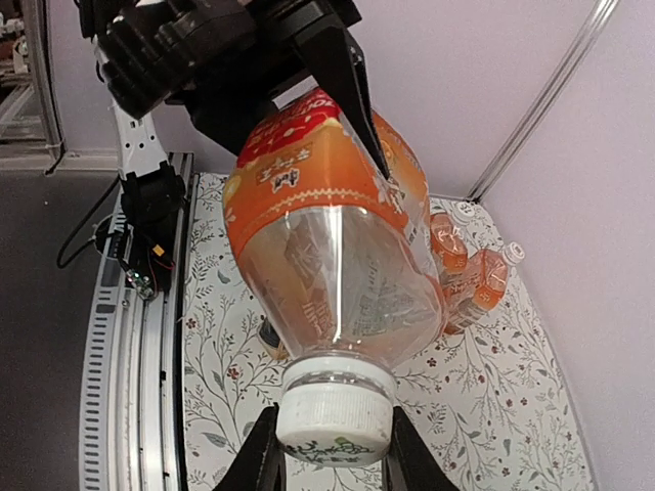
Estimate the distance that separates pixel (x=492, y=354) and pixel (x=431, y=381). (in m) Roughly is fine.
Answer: around 0.15 m
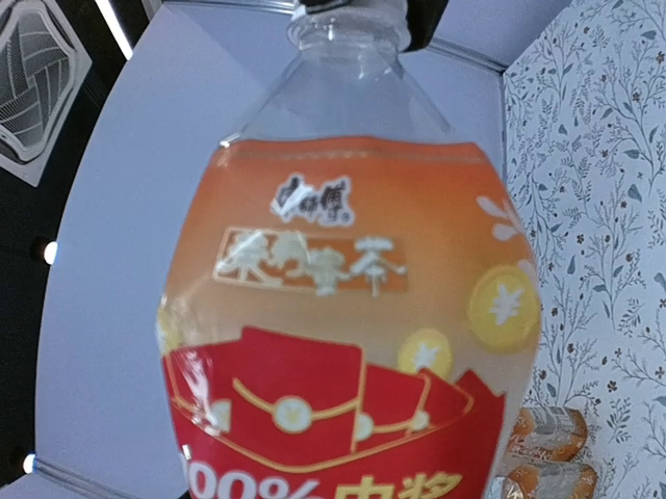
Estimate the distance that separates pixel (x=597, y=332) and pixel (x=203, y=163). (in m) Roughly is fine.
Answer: around 0.75 m
